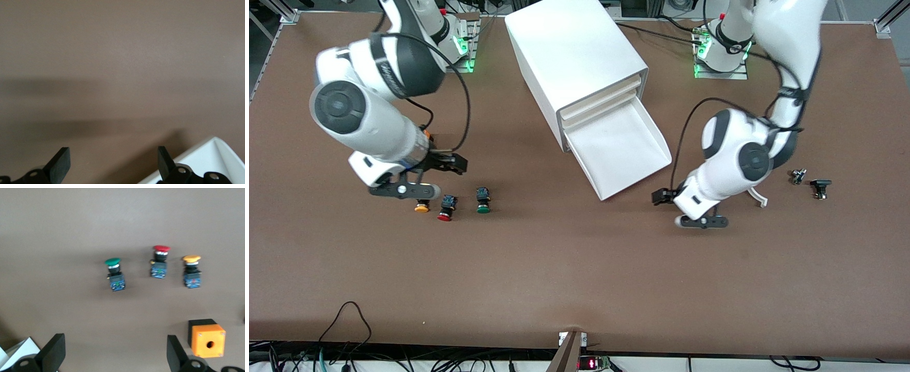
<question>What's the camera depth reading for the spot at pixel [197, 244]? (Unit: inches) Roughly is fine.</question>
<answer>Approximately 17 inches.</answer>
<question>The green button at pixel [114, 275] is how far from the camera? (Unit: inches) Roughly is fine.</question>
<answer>Approximately 17 inches.</answer>
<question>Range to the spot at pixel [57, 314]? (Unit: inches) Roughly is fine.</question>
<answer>Approximately 19 inches.</answer>
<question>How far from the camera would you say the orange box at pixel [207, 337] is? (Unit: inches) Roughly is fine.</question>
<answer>Approximately 17 inches.</answer>
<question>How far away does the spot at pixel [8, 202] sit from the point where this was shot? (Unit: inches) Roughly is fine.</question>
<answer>Approximately 16 inches.</answer>
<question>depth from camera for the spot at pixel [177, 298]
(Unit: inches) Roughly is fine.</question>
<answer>Approximately 19 inches.</answer>
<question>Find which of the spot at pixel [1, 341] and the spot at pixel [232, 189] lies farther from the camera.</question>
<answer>The spot at pixel [1, 341].</answer>
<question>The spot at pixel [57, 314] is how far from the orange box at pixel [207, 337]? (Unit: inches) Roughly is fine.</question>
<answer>Approximately 16 inches.</answer>
